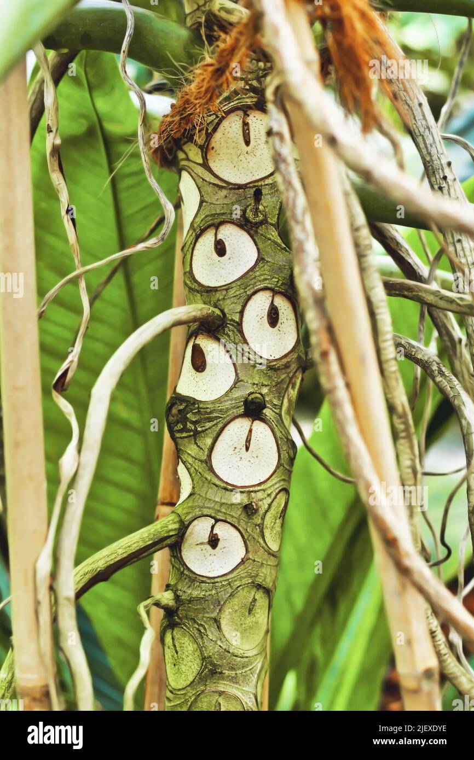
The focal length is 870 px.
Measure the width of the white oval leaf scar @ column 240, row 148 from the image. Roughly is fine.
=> roughly 4 centimeters
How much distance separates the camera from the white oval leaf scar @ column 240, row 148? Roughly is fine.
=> roughly 49 centimeters
